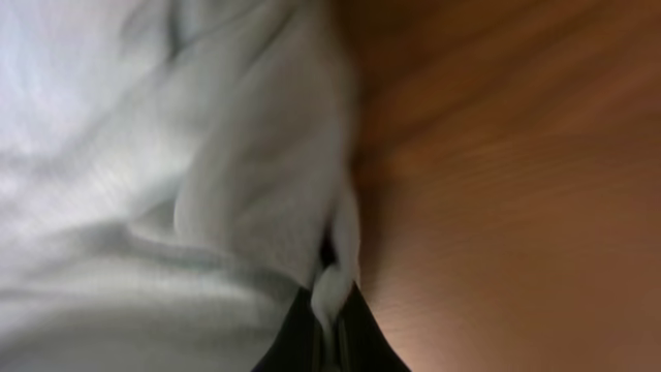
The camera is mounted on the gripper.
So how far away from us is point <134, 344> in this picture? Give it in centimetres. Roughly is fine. 17 centimetres
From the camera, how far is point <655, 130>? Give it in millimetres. 144 millimetres
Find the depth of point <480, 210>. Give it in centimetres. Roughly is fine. 15 centimetres
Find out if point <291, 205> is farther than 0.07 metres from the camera Yes
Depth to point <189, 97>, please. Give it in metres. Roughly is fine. 0.15 metres
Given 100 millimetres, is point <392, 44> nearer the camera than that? No
